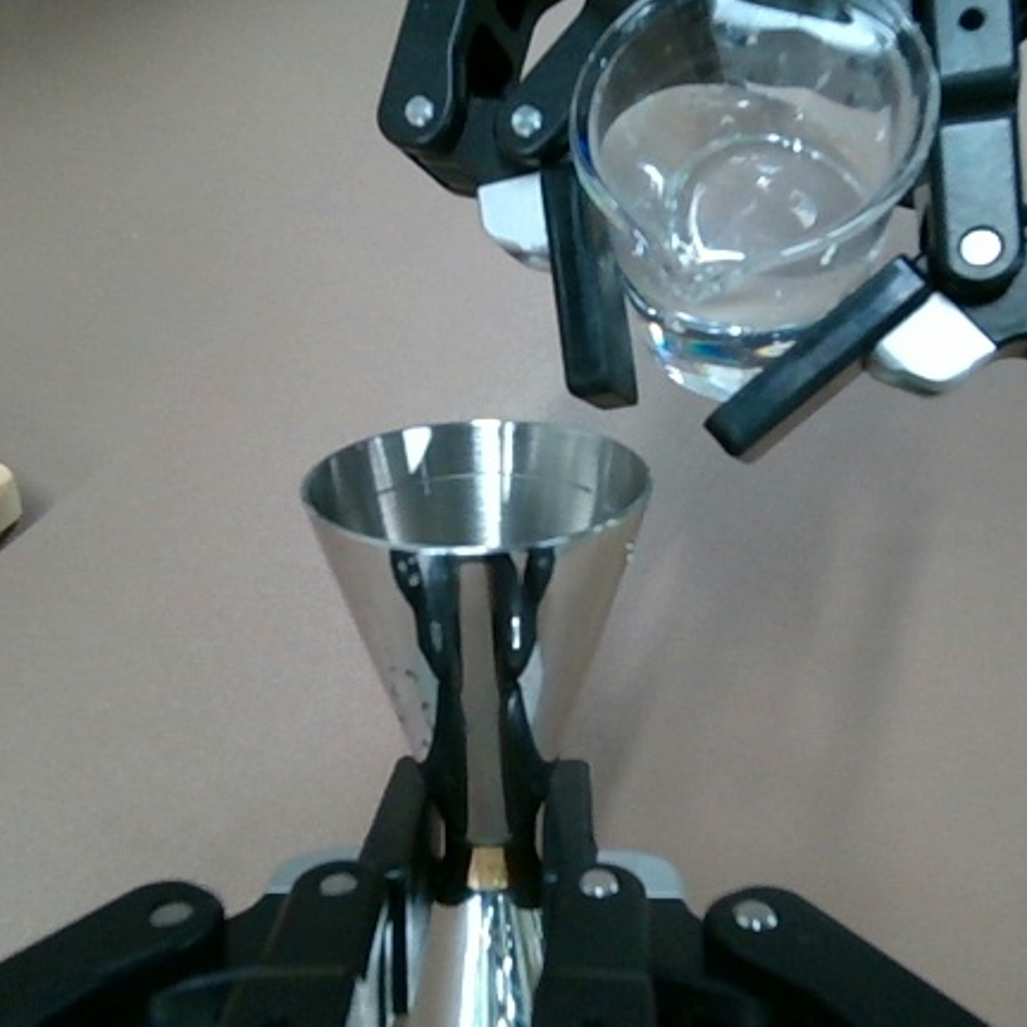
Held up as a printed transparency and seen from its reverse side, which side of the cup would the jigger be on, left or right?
Right.

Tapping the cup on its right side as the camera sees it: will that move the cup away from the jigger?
No.

